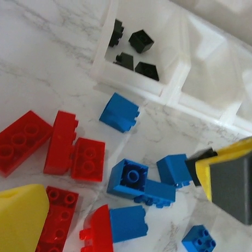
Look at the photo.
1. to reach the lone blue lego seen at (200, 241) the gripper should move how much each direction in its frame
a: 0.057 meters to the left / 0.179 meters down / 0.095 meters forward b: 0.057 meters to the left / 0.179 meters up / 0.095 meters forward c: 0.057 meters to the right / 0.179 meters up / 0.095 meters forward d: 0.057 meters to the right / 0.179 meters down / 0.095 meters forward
d: 0.057 meters to the right / 0.179 meters down / 0.095 meters forward
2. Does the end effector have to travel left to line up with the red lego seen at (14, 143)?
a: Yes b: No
a: Yes
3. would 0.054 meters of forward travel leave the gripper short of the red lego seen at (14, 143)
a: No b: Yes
b: Yes
